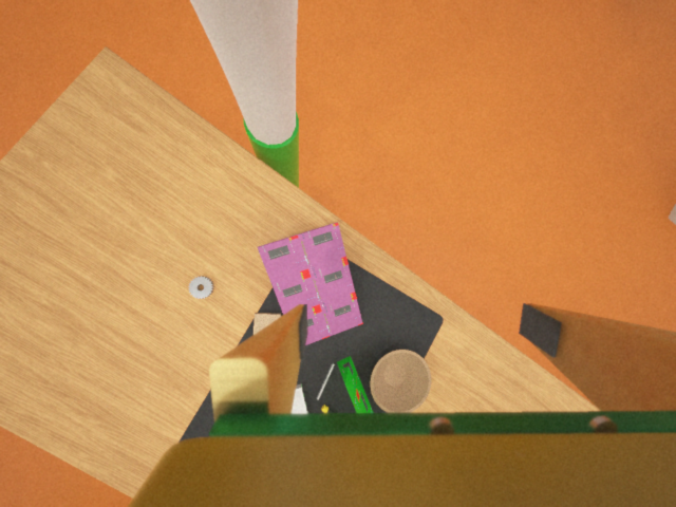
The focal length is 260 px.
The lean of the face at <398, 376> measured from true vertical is 89 degrees.
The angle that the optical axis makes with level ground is 81 degrees.
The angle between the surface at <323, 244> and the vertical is 67 degrees.
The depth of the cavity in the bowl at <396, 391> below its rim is 30 millimetres.
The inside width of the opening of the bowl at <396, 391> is 96 millimetres.
